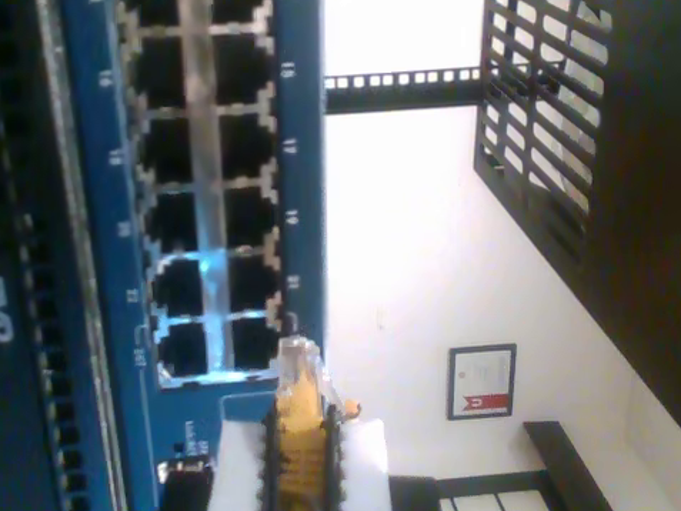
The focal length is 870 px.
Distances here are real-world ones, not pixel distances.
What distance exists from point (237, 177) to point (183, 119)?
0.01 meters

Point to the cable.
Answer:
(297,434)

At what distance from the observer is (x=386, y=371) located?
5.09m

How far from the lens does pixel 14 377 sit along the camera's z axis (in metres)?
0.16

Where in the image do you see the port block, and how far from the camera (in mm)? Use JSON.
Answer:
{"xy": [203, 157], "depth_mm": 159}

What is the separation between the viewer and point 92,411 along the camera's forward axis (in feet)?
0.55

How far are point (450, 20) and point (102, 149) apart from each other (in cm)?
326.8

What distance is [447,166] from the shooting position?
4236mm

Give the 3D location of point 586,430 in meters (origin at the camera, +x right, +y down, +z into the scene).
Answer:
(1.489, 1.063, 5.372)

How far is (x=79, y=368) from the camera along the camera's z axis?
6.42 inches

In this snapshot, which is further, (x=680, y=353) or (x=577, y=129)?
(x=577, y=129)

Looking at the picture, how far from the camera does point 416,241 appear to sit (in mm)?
4704

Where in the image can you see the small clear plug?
(297, 358)

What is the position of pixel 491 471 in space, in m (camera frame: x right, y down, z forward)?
(0.933, 1.337, 5.436)

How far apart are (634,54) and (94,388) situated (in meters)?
0.29

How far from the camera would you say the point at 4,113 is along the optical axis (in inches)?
5.52

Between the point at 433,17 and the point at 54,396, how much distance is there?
3241 millimetres

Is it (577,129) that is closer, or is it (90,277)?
(90,277)

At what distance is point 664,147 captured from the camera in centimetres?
35.4

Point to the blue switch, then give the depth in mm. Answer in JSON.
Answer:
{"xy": [87, 127], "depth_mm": 153}

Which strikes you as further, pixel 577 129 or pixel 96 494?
pixel 577 129
